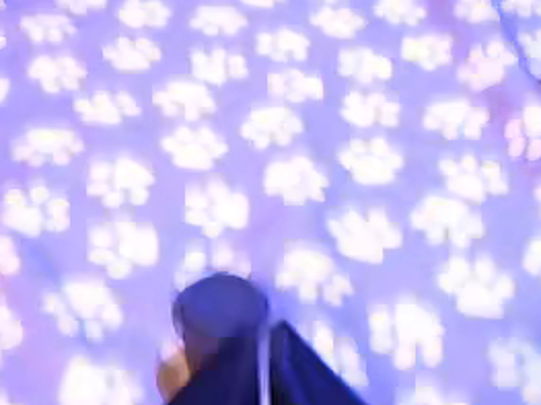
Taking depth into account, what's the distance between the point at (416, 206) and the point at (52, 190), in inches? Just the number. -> 6.8
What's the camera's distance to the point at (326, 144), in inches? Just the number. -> 18.6
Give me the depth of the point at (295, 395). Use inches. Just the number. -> 4.1
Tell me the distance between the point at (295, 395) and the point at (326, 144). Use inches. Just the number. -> 14.6
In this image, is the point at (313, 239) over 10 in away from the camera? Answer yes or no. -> Yes.
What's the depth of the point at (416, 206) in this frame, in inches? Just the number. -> 17.5
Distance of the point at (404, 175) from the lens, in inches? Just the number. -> 18.1
